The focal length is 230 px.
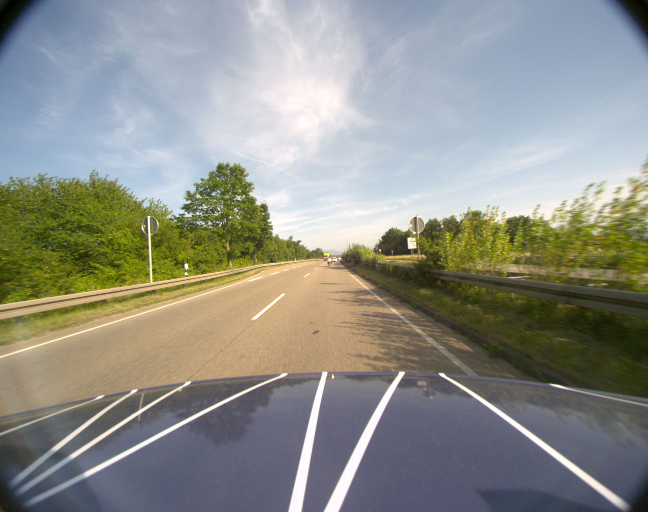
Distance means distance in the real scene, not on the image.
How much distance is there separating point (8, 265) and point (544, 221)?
13739 millimetres

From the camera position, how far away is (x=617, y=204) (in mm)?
3273

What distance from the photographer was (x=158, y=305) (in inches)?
330

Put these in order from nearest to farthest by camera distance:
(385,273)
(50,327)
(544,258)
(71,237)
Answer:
(544,258), (50,327), (385,273), (71,237)

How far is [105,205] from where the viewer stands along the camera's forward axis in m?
23.4

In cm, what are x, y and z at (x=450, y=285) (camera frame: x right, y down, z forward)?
(371, 80, 674)

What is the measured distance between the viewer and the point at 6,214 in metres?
6.76

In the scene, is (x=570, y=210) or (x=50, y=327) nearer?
(x=570, y=210)

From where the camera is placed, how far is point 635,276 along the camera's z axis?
3023 millimetres

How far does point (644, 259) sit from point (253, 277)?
65.0 ft

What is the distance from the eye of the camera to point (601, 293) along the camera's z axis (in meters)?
3.29

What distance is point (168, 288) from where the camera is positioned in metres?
9.65

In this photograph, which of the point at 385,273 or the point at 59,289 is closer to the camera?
the point at 59,289

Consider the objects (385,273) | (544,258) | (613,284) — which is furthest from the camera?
(385,273)

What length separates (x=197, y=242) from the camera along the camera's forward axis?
20513 millimetres

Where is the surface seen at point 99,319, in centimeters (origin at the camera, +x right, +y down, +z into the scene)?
(-647, 173, 653)

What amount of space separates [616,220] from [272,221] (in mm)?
35999

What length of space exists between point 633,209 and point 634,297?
4.04 feet

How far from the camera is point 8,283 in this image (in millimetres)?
7582

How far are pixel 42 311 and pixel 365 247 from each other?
25.8 metres

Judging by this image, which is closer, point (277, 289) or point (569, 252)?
point (569, 252)

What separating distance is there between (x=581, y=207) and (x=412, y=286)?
598 centimetres

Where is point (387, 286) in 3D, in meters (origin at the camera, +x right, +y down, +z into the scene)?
(2.89, 1.28, 10.58)
